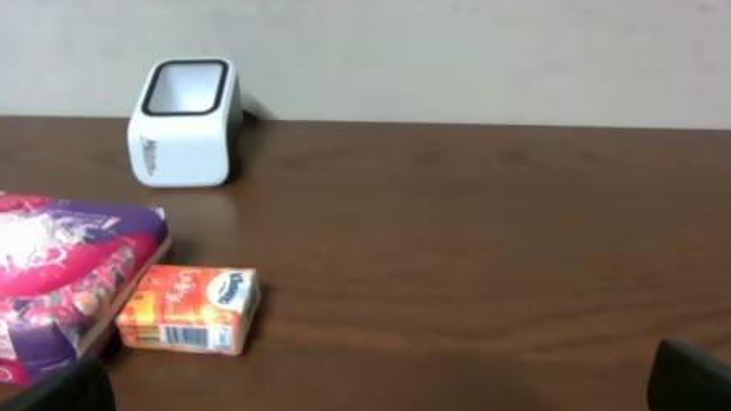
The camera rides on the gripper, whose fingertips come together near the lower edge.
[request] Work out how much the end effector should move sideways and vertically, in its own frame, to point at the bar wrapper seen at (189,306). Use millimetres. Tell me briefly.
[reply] Move 105 millimetres to the left and 110 millimetres down.
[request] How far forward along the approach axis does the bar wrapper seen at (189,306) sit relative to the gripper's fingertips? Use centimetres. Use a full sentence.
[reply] The bar wrapper seen at (189,306) lies ahead of the gripper tips, along the gripper axis, by 18.1 centimetres.
